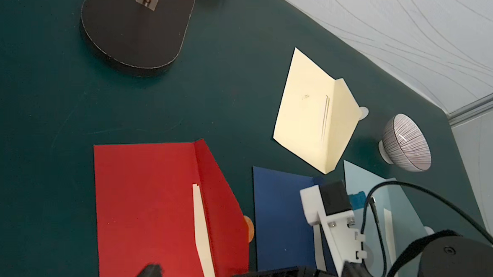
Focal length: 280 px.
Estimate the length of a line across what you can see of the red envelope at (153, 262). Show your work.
Physical size ≈ 14.0 cm
Edges: (99, 265), (247, 259)
Size in pixels = sqrt((247 - 99)^2 + (265 - 259)^2) = 148 px
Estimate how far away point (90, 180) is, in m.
0.271
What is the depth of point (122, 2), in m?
0.356
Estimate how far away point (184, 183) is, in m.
0.320
